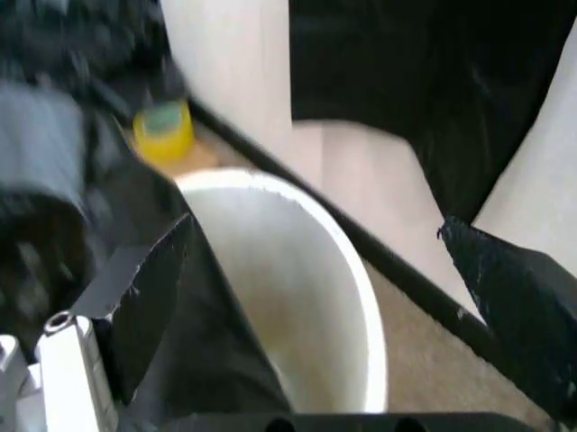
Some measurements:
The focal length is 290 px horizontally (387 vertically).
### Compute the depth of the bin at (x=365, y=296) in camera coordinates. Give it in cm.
Approx. 22.8 centimetres

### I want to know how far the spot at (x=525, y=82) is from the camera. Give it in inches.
Approx. 8.9 inches

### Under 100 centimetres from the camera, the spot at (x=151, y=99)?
Yes

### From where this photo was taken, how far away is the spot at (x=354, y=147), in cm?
Approx. 47.8 centimetres

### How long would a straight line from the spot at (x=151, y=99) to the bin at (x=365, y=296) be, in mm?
Approx. 632 millimetres

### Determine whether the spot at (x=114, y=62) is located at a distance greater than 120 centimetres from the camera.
No

